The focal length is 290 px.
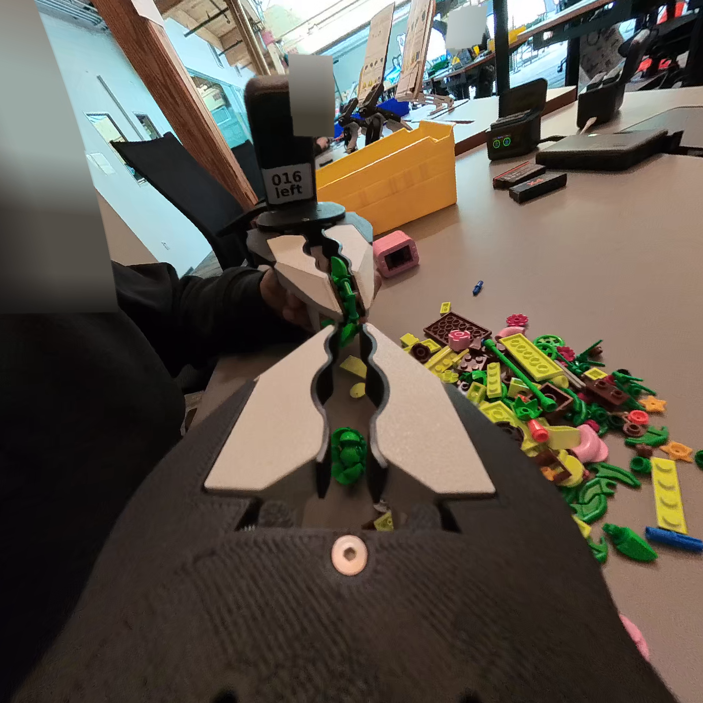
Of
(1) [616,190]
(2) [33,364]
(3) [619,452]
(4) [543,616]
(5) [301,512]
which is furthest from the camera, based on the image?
(1) [616,190]

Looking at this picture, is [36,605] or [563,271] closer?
[36,605]

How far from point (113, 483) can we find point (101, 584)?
0.742 feet

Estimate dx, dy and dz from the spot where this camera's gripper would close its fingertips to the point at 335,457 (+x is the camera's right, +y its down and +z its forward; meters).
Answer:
(-0.011, 0.085, 0.045)

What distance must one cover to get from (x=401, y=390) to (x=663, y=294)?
23.5 centimetres

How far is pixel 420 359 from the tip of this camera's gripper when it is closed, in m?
0.100

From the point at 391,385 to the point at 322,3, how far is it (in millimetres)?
7035

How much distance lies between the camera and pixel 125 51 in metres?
1.344

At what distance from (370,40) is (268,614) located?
2887 mm

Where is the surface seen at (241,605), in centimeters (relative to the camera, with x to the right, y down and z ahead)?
(-1.6, 3.8, 4.4)

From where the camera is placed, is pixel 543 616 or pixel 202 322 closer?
pixel 543 616

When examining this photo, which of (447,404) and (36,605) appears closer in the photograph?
(447,404)

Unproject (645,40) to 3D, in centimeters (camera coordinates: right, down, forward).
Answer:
(40.6, -42.9, 40.7)

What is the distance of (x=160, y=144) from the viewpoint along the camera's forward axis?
117.7 cm

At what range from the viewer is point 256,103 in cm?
19.2

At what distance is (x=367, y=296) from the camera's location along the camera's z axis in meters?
0.158

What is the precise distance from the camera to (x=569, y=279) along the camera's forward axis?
0.249 meters

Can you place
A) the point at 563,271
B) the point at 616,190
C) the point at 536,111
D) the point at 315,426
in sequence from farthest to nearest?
the point at 536,111 > the point at 616,190 > the point at 563,271 > the point at 315,426

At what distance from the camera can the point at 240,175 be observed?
67.78 inches

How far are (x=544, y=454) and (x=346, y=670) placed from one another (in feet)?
0.472

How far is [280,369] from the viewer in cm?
10.0

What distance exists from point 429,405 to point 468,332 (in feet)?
0.528

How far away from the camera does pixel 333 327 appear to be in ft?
0.417

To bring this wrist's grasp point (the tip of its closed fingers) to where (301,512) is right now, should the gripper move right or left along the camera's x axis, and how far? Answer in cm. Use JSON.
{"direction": "left", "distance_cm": 3.2}

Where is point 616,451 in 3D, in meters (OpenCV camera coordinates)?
(0.133, 0.050, 0.149)

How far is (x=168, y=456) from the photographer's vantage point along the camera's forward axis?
0.071 metres

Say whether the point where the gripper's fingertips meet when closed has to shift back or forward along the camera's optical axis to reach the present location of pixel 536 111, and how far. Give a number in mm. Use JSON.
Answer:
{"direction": "forward", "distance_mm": 322}
